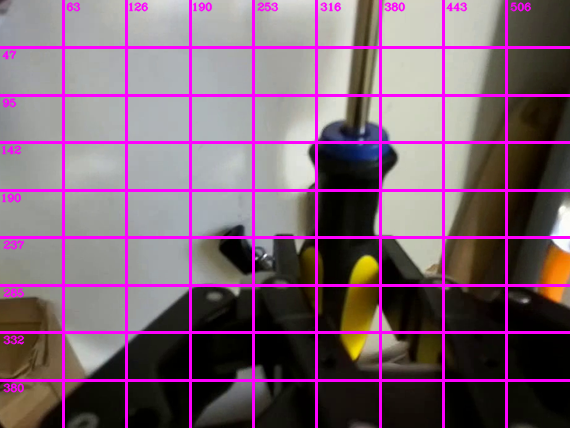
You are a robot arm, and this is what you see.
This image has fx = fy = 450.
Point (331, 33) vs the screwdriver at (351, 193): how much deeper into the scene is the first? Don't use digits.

fifty-six millimetres

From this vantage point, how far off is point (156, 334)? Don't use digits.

one hundred one millimetres

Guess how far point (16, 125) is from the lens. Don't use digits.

two hundred ten millimetres

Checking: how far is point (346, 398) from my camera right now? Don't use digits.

seventy-seven millimetres

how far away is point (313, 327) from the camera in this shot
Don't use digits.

one hundred millimetres

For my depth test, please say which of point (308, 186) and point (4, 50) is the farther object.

point (308, 186)

